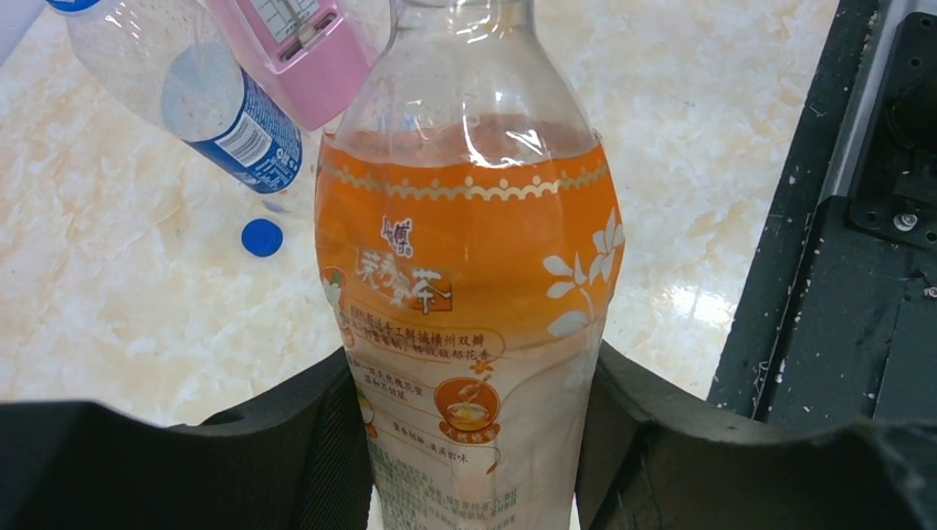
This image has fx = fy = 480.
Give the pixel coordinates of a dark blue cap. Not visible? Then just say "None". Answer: 262,239
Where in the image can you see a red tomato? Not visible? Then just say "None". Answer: None
